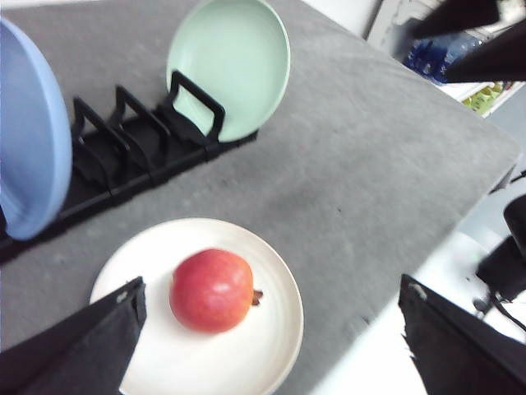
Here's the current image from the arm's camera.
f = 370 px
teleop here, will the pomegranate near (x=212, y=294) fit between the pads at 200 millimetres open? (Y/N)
Y
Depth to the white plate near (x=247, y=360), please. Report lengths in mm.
approx. 365 millimetres
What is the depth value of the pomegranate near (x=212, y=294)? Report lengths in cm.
approx. 33.1 centimetres
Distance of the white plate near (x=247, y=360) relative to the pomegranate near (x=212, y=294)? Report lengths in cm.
approx. 8.5 centimetres
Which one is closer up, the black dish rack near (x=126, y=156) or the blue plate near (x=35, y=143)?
the blue plate
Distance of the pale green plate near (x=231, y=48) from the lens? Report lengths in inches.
approx. 21.4 inches
